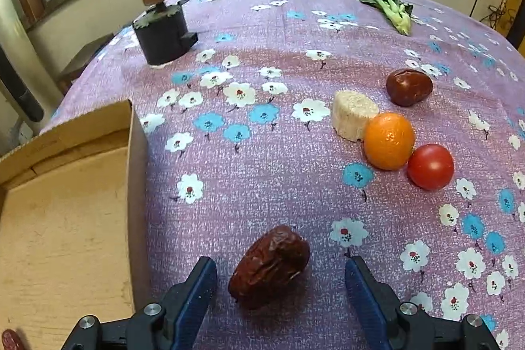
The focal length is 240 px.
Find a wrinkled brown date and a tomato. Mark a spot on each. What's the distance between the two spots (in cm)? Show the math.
Wrinkled brown date: at (270, 271), depth ≈ 10.3 cm
Tomato: at (430, 165), depth ≈ 12.7 cm
Offset in the image plane ≈ 10.8 cm
Depth offset = 12.7 - 10.3 = 2.4 cm
Distance = sqrt(offset in the image plane^2 + depth offset^2) = sqrt(10.8^2 + 2.4^2) = 11.1 cm
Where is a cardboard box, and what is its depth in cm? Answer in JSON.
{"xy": [135, 175], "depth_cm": 12.2}
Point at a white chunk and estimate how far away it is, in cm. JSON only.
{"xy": [354, 115], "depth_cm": 14.3}
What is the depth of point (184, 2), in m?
0.185
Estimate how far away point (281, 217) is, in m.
0.136
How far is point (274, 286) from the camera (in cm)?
10.3
